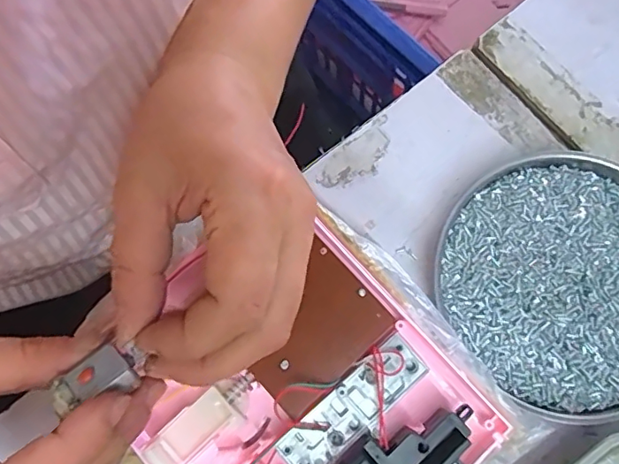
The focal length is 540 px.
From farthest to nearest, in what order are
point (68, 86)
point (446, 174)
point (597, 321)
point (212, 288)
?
point (446, 174)
point (597, 321)
point (68, 86)
point (212, 288)

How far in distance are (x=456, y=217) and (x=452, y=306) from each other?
0.048 metres

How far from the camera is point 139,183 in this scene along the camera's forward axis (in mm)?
199

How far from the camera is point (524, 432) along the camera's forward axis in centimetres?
24.6

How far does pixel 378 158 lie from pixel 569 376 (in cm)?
15.6

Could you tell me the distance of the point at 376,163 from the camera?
31.7 cm

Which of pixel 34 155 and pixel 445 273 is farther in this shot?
pixel 445 273

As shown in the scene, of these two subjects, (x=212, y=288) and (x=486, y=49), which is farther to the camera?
(x=486, y=49)

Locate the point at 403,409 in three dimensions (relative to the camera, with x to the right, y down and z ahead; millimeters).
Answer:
(46, 86, 259)

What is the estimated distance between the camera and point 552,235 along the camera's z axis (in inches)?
11.29

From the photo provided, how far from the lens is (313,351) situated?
0.258 m

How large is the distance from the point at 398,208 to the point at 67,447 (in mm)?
205

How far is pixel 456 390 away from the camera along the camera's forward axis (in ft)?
0.842

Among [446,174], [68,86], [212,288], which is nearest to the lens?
[212,288]

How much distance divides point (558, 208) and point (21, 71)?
25.9 cm

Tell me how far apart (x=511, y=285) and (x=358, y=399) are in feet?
0.350

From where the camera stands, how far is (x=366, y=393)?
0.251 metres

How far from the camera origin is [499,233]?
0.951ft

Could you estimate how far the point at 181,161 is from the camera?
194mm

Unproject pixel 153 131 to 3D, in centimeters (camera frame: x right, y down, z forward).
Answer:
(-5.7, -3.7, 20.2)

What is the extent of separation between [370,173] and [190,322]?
0.167m

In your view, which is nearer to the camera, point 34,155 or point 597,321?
point 34,155

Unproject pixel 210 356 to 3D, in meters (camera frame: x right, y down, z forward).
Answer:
(-0.035, 0.045, 0.194)
